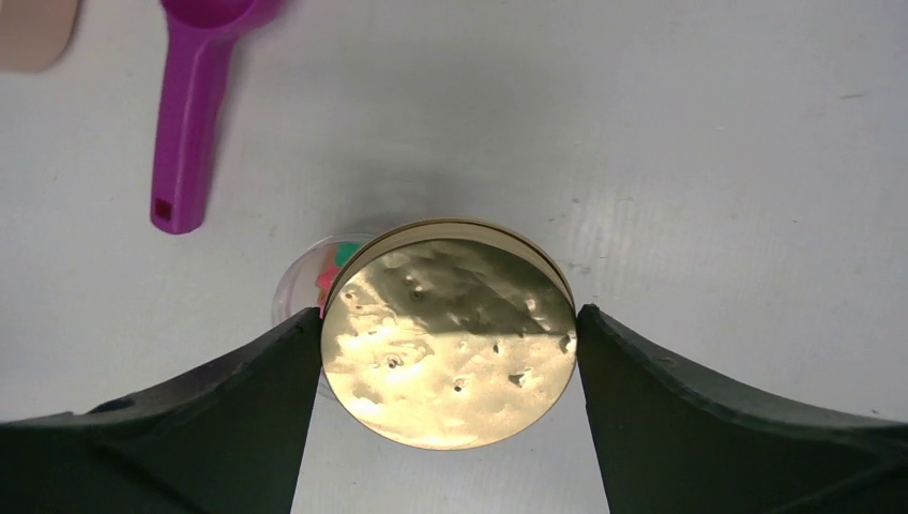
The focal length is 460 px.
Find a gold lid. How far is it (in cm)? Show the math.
Pixel: (449, 334)
Opposite edges: (448, 220), (448, 449)
Apparent span = 449 − 220 = 229 px
Real span ≈ 7.8 cm
Distance from the camera = focal length × real span ÷ apparent span = 460 × 7.8 ÷ 229 = 15.7 cm
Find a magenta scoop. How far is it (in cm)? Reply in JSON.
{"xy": [206, 21], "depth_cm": 21.9}
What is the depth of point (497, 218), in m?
0.261
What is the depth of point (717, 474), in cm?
6.9
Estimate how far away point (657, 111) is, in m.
0.242
